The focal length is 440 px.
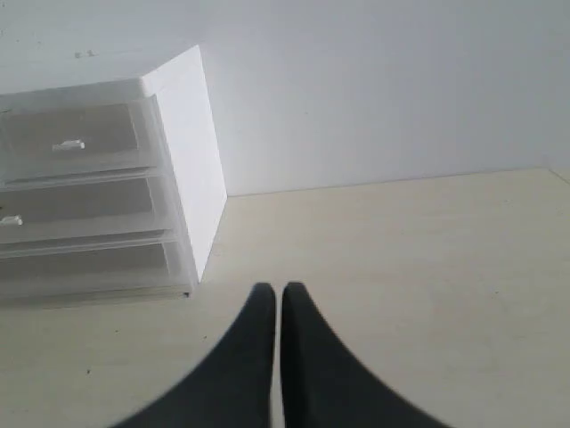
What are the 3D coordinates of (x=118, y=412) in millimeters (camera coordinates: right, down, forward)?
(-137, 178, 366)

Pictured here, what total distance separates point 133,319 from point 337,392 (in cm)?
45.1

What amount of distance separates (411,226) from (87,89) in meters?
0.409

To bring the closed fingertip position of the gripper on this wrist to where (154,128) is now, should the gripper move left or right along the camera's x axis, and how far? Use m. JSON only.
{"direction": "left", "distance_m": 0.125}

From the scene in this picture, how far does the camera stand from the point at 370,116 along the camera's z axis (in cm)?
66.2

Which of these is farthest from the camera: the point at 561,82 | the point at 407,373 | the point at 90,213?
the point at 561,82

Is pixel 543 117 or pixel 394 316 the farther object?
pixel 543 117

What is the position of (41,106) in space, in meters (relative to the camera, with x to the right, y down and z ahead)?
(-0.223, -0.082, 0.407)

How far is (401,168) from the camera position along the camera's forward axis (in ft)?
2.288

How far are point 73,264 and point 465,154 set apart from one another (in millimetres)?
569

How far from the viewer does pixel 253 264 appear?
0.540 m

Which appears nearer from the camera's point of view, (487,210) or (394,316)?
(394,316)

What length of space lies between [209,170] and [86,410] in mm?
334

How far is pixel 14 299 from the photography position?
52.4cm

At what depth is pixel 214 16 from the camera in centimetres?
60.8

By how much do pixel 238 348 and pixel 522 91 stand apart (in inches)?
27.02

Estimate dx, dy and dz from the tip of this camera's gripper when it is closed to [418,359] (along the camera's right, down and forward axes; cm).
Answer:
(11.4, 10.6, 25.2)

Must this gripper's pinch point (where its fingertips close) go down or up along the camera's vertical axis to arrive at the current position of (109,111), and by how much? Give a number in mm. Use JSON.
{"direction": "up", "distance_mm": 113}

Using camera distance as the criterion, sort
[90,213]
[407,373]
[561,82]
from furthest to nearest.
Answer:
[561,82] → [90,213] → [407,373]

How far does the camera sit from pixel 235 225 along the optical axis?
2.106 ft

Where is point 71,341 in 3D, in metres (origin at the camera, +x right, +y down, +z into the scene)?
(-0.217, 0.149, 0.454)

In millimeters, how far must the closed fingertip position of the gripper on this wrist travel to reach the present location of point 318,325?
30

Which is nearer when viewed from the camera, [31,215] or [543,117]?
[31,215]

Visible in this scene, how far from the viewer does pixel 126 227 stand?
47.5 centimetres

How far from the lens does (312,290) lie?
477 millimetres

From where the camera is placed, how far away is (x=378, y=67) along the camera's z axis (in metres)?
0.631

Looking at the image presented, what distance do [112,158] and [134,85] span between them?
8.6 cm
